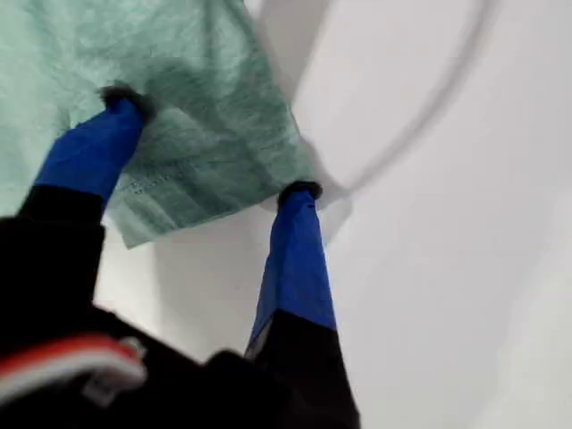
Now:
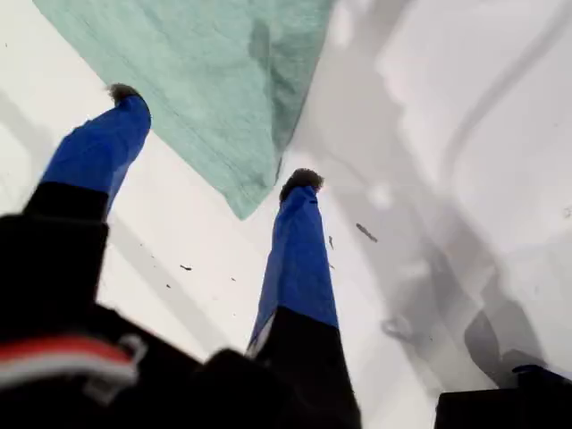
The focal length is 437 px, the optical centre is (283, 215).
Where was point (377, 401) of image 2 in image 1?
out of view
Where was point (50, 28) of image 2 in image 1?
out of view
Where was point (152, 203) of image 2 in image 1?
out of view
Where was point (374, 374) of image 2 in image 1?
out of view
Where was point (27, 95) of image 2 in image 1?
out of view
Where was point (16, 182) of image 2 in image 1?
out of view
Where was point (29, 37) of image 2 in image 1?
out of view
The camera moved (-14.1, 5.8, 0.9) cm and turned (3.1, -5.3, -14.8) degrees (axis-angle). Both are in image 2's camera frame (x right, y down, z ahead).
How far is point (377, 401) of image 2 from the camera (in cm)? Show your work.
Same point in image 1: out of view, so can't triangulate
Depth by eye ≈ 30.7 cm
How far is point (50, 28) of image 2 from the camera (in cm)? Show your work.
Same point in image 1: out of view, so can't triangulate
Depth by eye ≈ 30.8 cm
